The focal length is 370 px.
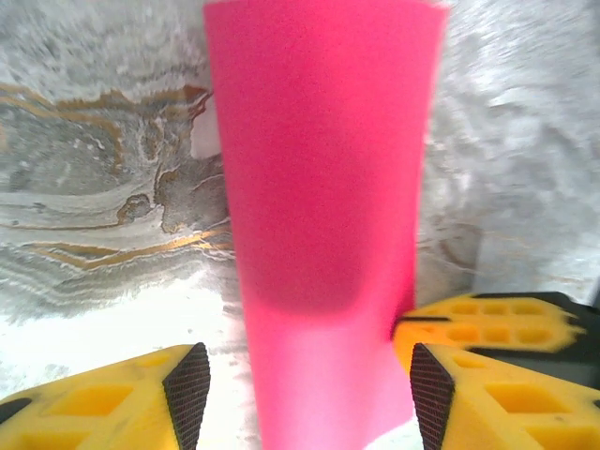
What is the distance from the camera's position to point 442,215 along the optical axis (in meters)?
0.157

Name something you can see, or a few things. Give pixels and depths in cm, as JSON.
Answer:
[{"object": "paper", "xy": [323, 187], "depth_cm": 11.9}]

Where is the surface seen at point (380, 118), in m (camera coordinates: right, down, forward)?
(0.025, -0.035, 0.120)

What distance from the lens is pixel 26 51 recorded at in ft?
0.273

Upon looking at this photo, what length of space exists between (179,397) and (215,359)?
57 millimetres

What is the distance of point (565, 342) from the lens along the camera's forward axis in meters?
0.123

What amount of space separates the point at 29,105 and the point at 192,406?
0.263 feet

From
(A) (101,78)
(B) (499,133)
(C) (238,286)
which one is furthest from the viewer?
(B) (499,133)

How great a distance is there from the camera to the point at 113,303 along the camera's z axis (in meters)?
0.109

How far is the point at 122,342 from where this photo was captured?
0.114 metres

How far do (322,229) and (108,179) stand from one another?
0.066 m

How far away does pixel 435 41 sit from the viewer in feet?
0.418

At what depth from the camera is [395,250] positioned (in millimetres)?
145

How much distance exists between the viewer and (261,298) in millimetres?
126

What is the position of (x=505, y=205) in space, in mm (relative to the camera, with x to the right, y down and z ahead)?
(95, -9, 173)

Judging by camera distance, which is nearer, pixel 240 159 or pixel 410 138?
pixel 240 159

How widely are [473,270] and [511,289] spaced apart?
37 millimetres

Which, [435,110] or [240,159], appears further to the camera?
[435,110]
